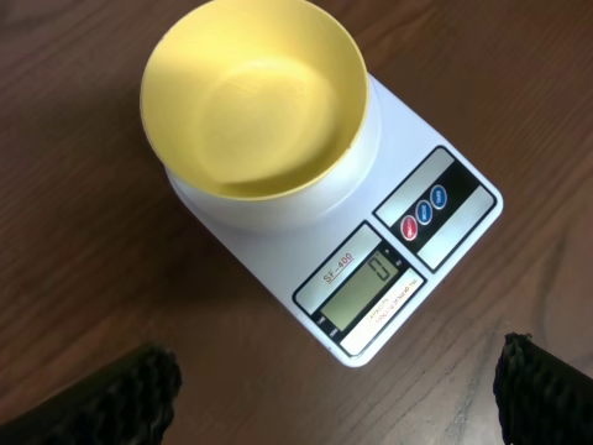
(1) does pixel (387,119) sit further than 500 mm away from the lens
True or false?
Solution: False.
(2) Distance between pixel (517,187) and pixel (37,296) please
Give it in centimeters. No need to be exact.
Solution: Approx. 34 cm.
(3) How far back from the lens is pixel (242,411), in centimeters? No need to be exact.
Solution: Approx. 25 cm.
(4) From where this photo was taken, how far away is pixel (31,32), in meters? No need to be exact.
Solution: Approx. 0.34 m.
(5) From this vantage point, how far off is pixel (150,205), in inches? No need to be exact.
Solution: Approx. 11 in.
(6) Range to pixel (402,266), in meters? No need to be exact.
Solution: Approx. 0.25 m.
